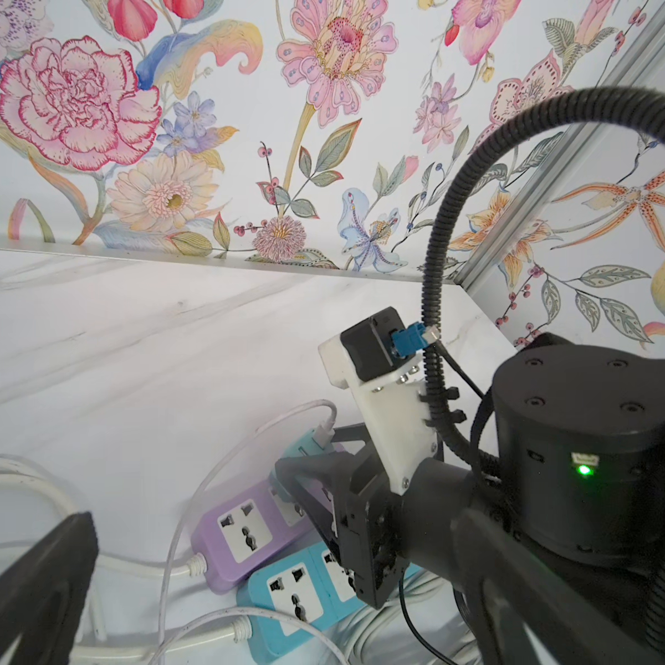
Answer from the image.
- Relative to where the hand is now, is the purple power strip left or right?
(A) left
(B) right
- (A) left
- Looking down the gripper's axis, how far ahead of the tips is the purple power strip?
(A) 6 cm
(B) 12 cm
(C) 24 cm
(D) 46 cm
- (B) 12 cm
